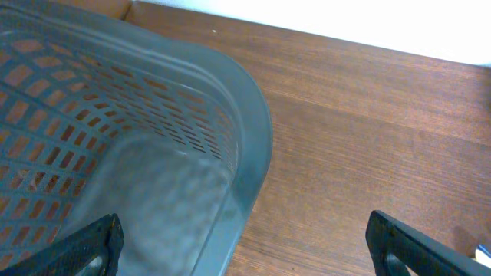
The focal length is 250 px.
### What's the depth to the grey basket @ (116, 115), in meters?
0.376m

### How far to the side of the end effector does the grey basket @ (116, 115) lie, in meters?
left by 0.198m

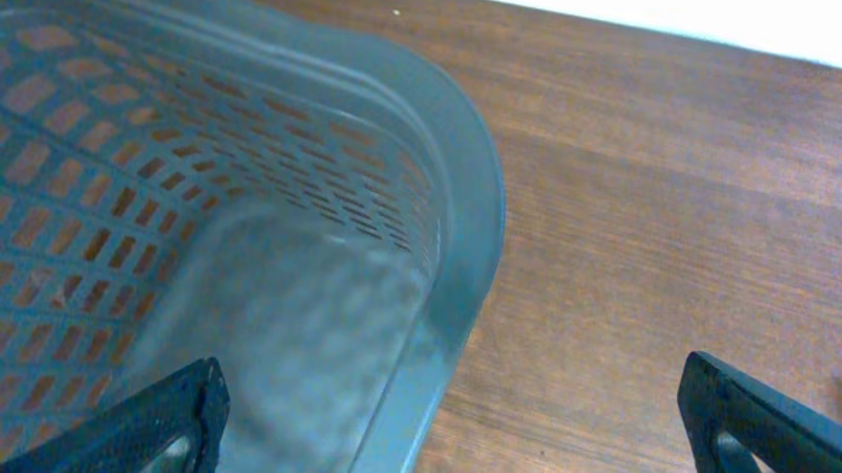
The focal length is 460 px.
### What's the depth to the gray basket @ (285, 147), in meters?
0.263m

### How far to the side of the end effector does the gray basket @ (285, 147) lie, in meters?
left by 0.098m

